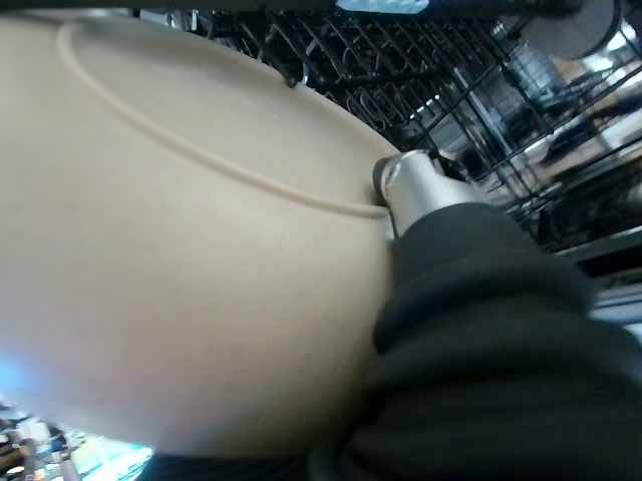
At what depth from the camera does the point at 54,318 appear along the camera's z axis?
0.06 m

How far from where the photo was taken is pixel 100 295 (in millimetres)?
61
